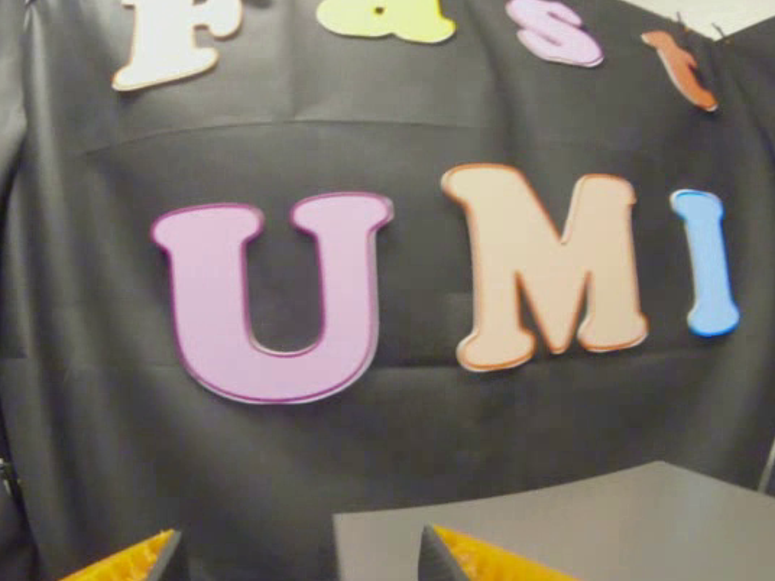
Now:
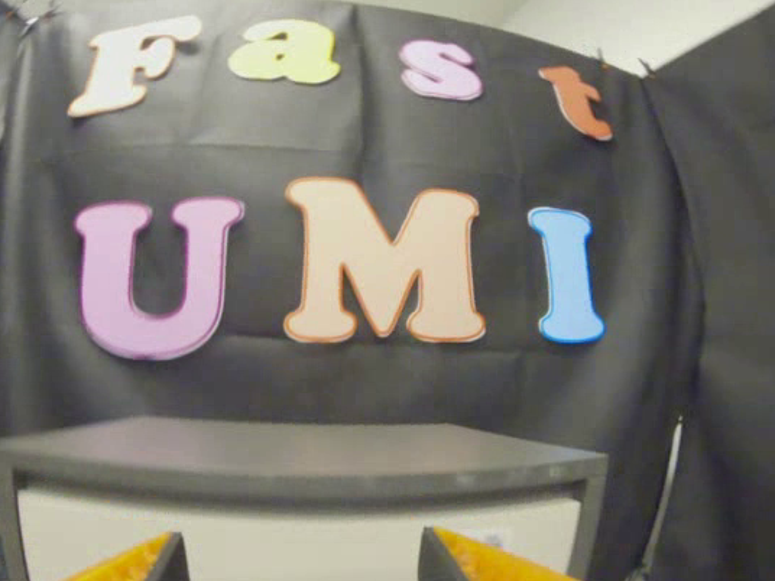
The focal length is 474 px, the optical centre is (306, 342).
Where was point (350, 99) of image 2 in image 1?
[477, 62]
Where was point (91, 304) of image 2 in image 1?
[193, 338]
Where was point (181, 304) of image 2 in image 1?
[321, 333]
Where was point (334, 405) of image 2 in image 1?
[515, 439]
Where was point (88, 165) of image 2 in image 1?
[157, 154]
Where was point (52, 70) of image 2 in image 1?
[77, 37]
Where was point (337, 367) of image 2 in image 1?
[506, 393]
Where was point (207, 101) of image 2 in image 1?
[303, 66]
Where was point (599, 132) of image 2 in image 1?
[707, 102]
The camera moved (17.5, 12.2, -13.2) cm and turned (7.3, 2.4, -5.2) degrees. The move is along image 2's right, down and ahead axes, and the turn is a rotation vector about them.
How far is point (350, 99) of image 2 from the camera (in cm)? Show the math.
Match in image 1: (477, 62)
Lens distortion: too large to triangulate
Depth by eye ≈ 72.5 cm
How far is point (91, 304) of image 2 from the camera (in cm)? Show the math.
Match in image 1: (193, 338)
Lens distortion: too large to triangulate
Depth by eye ≈ 65.2 cm
